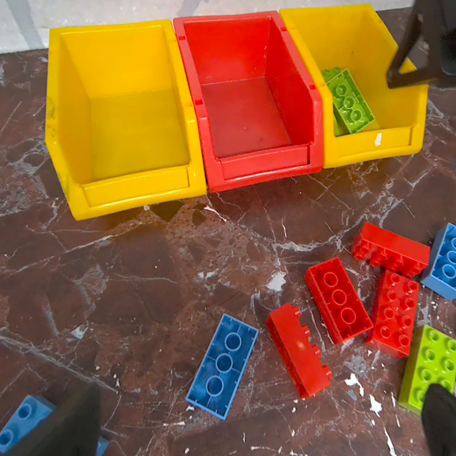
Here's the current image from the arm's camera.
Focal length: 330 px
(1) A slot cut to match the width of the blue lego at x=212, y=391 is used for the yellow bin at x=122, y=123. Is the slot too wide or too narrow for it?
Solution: too narrow
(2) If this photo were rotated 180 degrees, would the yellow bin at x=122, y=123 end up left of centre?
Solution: no
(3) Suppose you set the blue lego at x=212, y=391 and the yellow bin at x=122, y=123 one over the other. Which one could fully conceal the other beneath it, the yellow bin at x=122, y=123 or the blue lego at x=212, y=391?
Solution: the yellow bin
